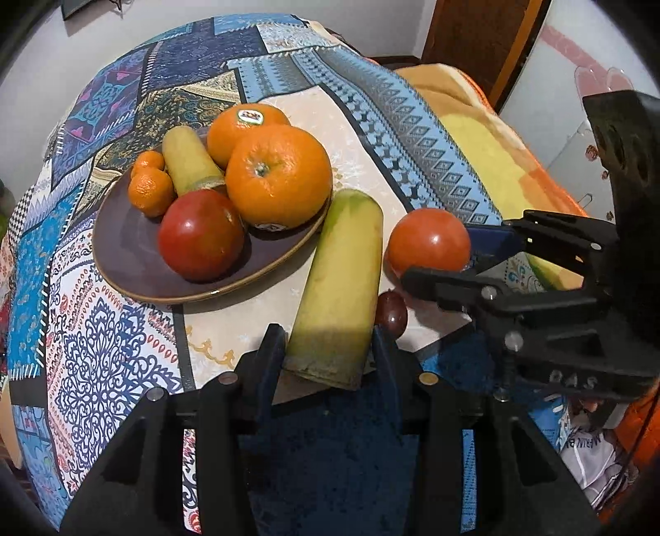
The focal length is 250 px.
Scanning the photo from its right edge to its left, does the centre come before or after the brown plate seen at <123, 264>? Format: JSON -> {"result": "before"}
If I stand where the camera is, which way do I move my hand to go from the small dark red fruit seen at <391, 315> to the red tomato seen at <202, 234>, right or left? Format: JSON -> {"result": "left"}
If you listed the objects in the order a Hebrew reader scans a line, which comes first, the small dark red fruit seen at <391, 315> or the red tomato seen at <202, 234>? Format: JSON -> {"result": "the small dark red fruit"}
